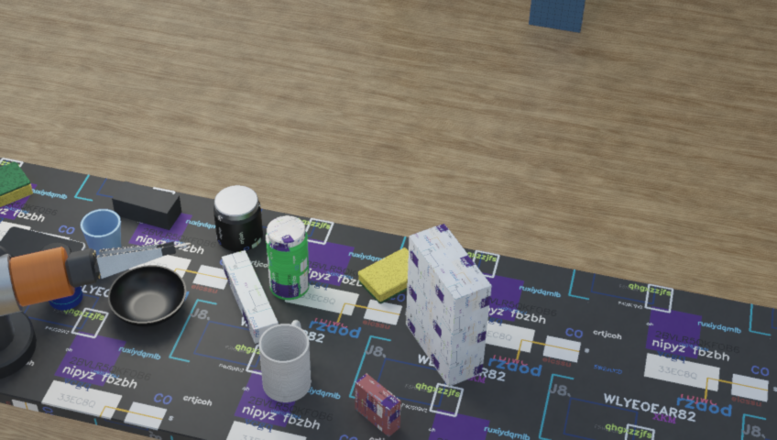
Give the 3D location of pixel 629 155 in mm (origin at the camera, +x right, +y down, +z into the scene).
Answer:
(703, -188, 3669)

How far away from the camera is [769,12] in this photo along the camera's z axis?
164.47 inches

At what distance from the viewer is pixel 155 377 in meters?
2.11

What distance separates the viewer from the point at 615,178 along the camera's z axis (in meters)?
3.60

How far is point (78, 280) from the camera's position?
176.6 cm

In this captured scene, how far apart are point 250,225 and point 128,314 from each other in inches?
10.53

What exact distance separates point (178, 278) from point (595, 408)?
2.483 feet

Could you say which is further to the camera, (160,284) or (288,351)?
(160,284)

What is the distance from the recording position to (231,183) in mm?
3561

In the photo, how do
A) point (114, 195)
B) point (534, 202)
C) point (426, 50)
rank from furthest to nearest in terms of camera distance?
point (426, 50) → point (534, 202) → point (114, 195)

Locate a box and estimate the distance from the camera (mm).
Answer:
(248, 294), 2194 mm

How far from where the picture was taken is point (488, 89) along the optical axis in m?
3.87

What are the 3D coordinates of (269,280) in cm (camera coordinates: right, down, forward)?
(-21.0, 10.8, 222.9)

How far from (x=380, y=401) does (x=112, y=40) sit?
2.37 metres

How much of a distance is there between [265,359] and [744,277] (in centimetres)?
174.3

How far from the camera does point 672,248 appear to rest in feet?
11.17

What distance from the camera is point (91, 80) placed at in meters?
3.88

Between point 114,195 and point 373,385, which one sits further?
point 114,195
